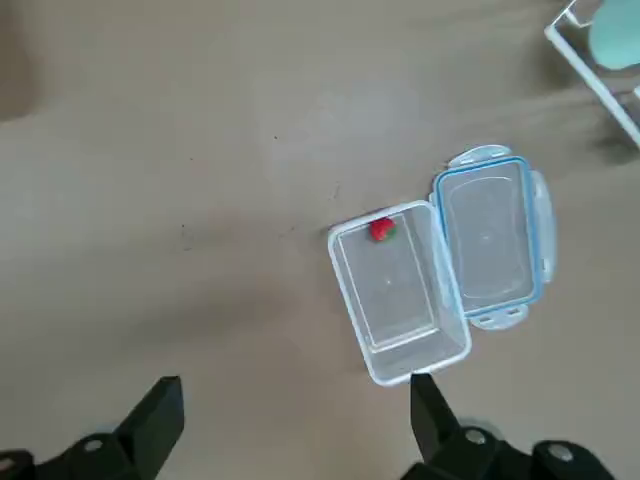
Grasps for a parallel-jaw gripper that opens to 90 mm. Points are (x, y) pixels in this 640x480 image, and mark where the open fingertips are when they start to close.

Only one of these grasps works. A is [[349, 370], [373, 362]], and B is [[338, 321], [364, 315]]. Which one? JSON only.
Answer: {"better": "B", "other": "off_balance"}

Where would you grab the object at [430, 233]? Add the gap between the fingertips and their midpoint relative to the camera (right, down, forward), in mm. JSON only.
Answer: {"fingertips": [[426, 283], [461, 266]], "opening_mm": 49, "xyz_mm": [152, 41, 482]}

